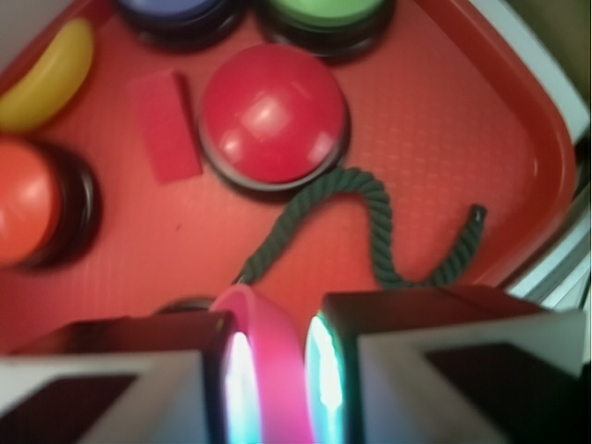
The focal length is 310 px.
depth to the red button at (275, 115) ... 15.1 cm
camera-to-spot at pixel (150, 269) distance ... 18.9 cm
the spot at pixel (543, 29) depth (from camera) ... 18.1 cm
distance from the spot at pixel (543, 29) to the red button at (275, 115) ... 20.1 cm
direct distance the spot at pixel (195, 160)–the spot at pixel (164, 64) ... 6.8 cm
